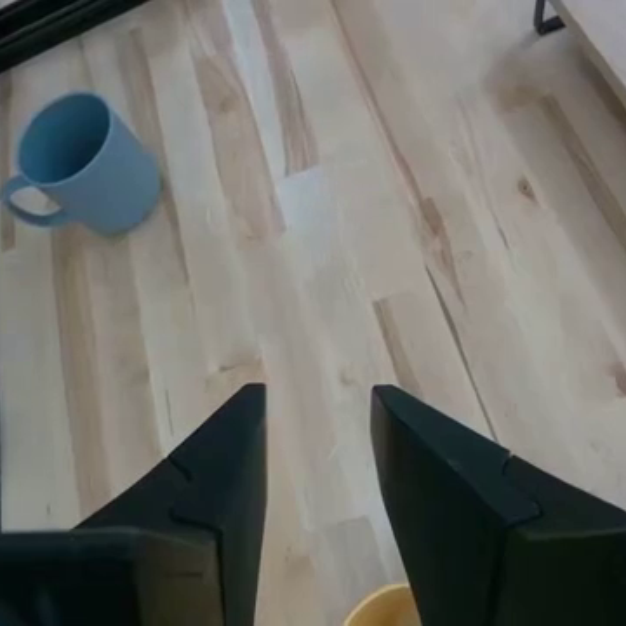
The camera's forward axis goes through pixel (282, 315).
[request] Give the vector from the gripper fingertips to the grey-blue mug in inches, in the camera frame with x right, y down, z forward.
[reply] (-6.0, -4.1, 13.1)
[request] Position of the yellow cup w.r.t. the fingertips, camera axes x right, y down, z forward, in inches.
[reply] (1.9, 5.0, 6.9)
